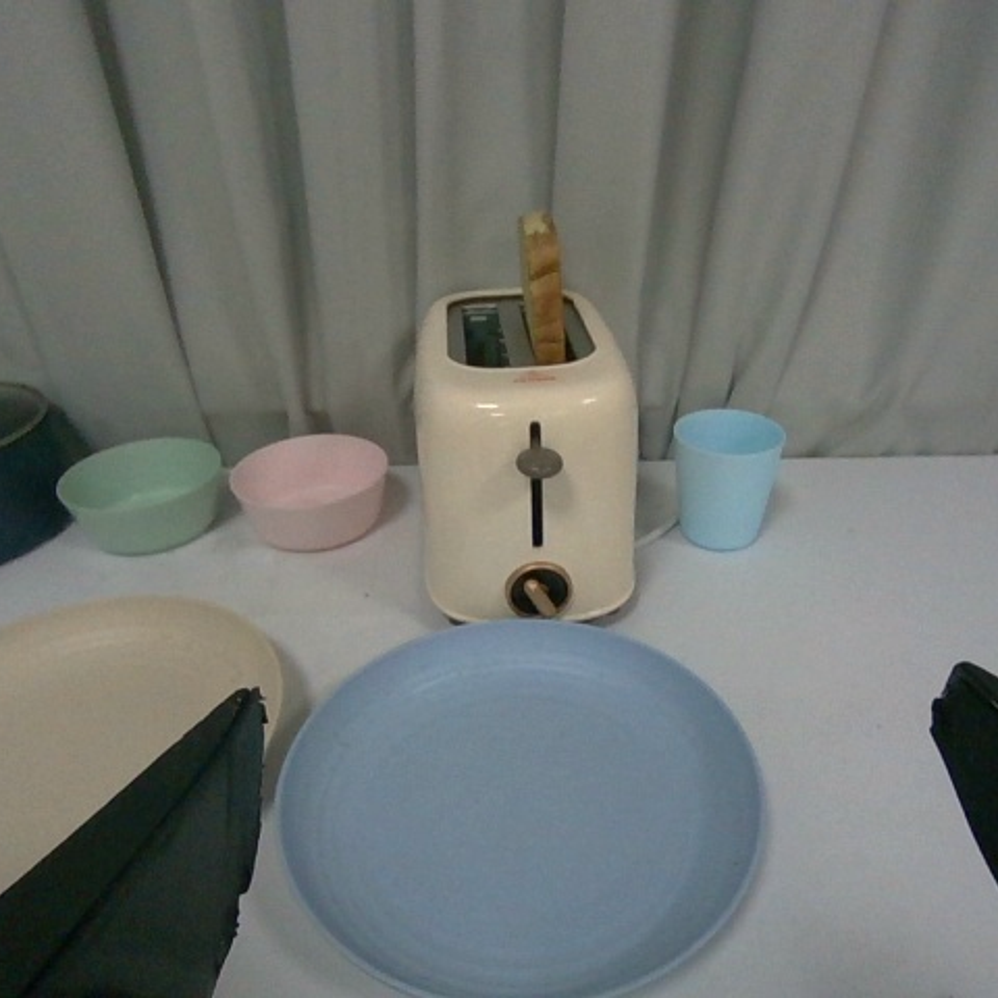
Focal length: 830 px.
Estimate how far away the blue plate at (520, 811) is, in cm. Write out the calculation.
Physical size ≈ 22.3 cm
Edges: (279, 809), (762, 809)
Apparent size = 762 - 279 = 483 px
Distance from the camera = focal length * physical size / apparent size = 830 * 22.3 / 483 = 38.3 cm
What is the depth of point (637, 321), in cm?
62.0
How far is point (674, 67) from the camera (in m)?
0.545
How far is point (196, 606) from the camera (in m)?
0.512
